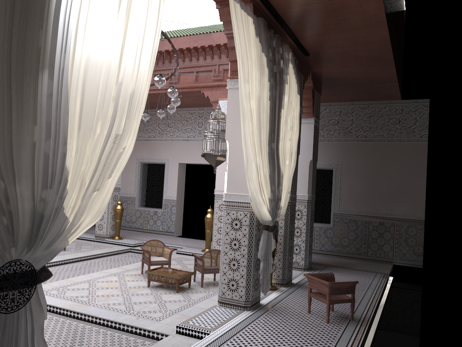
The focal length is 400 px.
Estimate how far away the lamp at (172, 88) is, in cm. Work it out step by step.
Edge pixels: (174, 54), (174, 105)
Actual span ≈ 36.4 cm
Apparent span = 105 − 54 = 51 px
Distance from the camera = focal length × actual span / apparent span = 400 × 36.4 / 51 = 285.5 cm
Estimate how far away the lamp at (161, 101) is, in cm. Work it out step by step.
Edge pixels: (161, 87), (161, 119)
Actual span ≈ 30.1 cm
Apparent span = 119 − 87 = 32 px
Distance from the camera = focal length × actual span / apparent span = 400 × 30.1 / 32 = 376.2 cm
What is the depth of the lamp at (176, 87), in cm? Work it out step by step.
Edge pixels: (178, 70), (175, 107)
Actual span ≈ 29.5 cm
Apparent span = √((178 − 175)² + (107 − 70)²) = 37 px
Distance from the camera = focal length × actual span / apparent span = 400 × 29.5 / 37 = 318.9 cm
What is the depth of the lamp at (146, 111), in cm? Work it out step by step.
Edge pixels: (148, 98), (142, 120)
Actual span ≈ 22.2 cm
Apparent span = √((148 − 142)² + (120 − 98)²) = 23 px
Distance from the camera = focal length × actual span / apparent span = 400 × 22.2 / 23 = 386.1 cm
